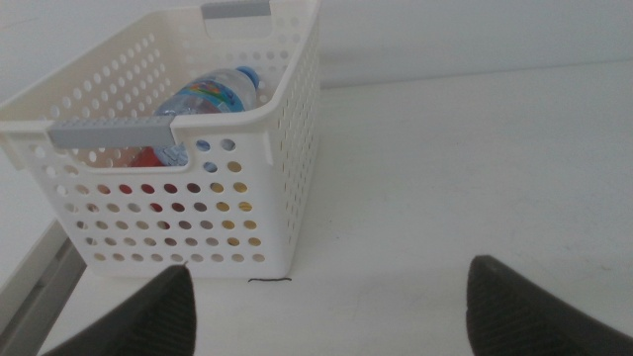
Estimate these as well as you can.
From the tips of the fingers, how far forward along the approach axis is the dustbin at (x=282, y=157)? Reply in plain English. Answer: Looks like 17 centimeters.
Identify whether the dustbin at (x=282, y=157) is left or right of the gripper in the image. Reply in plain English. Answer: Easy: left.
